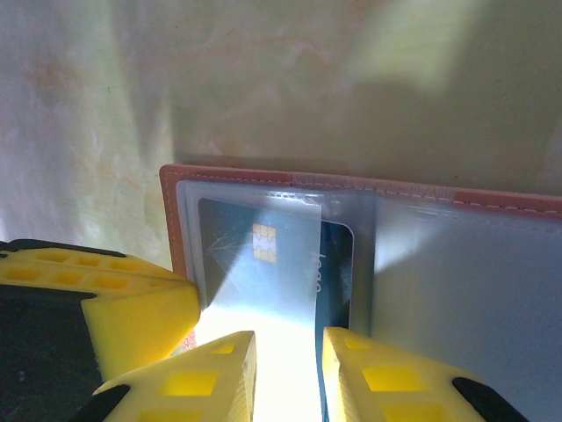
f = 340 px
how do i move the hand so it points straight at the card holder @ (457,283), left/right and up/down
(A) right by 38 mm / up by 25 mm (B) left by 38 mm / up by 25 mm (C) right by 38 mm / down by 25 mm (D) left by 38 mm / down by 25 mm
A
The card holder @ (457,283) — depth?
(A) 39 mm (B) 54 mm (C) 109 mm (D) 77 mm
D
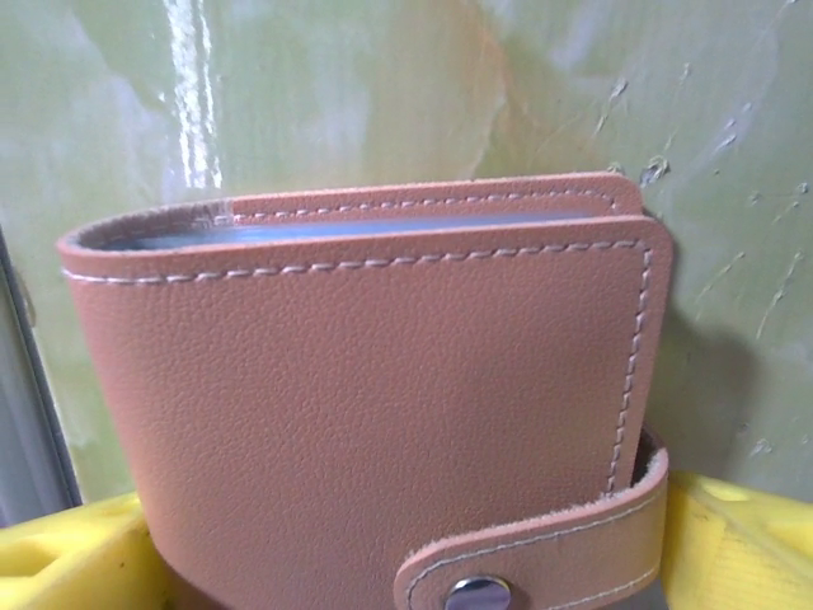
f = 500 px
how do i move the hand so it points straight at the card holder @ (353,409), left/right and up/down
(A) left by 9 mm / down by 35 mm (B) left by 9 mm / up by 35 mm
B
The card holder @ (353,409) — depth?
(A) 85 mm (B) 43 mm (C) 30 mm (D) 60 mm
D
